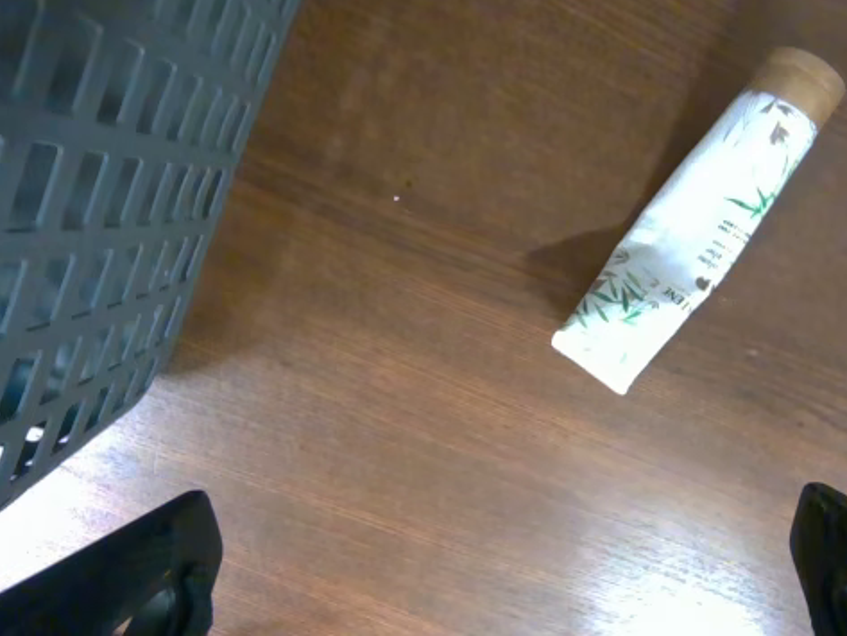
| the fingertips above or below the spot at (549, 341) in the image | below |
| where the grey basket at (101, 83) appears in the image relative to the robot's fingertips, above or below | above |
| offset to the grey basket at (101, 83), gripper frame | left 12.5 cm, up 5.8 cm, forward 11.9 cm |
